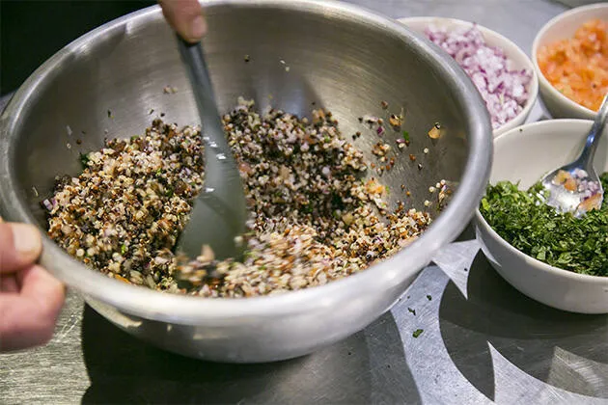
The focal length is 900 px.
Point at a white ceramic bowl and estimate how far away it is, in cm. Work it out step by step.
Position in the image: (490, 40)
Endpoints: (407, 17), (536, 97)
Size in pixels = sqrt((536 - 407)^2 + (97 - 17)^2) = 152 px
True size: about 13.0 cm
Depth = focal length * true size / size in pixels = 900 * 13.0 / 152 = 77.0 cm
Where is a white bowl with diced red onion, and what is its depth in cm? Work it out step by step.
Position in the image: (486, 67)
Endpoints: (423, 16), (531, 110)
Size in pixels = sqrt((531 - 423)^2 + (110 - 16)^2) = 143 px
True size: about 12.0 cm
Depth = focal length * true size / size in pixels = 900 * 12.0 / 143 = 75.5 cm
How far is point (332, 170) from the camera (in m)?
0.676
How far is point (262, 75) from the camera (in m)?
0.691
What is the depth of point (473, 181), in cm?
53.1
